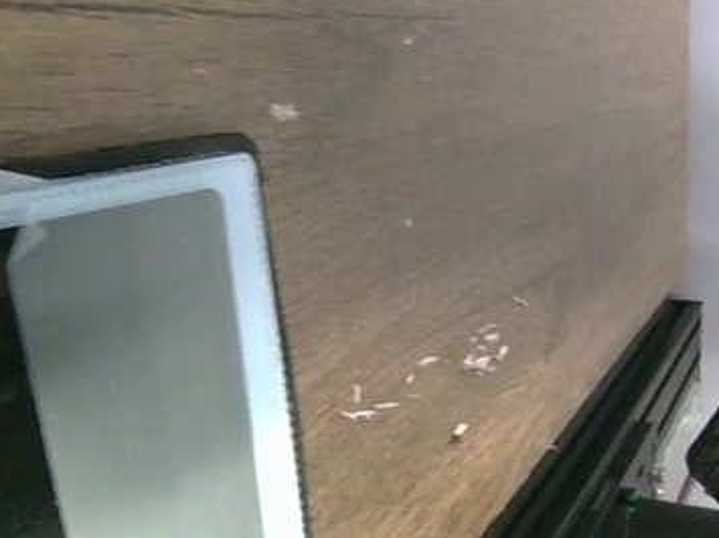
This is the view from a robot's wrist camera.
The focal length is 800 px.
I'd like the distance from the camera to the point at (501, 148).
approx. 11.1 in
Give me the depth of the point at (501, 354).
approx. 11.4 in
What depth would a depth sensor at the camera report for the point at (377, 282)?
approx. 8.4 in
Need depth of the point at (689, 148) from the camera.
approx. 24.5 in
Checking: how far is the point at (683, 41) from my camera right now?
approx. 21.5 in
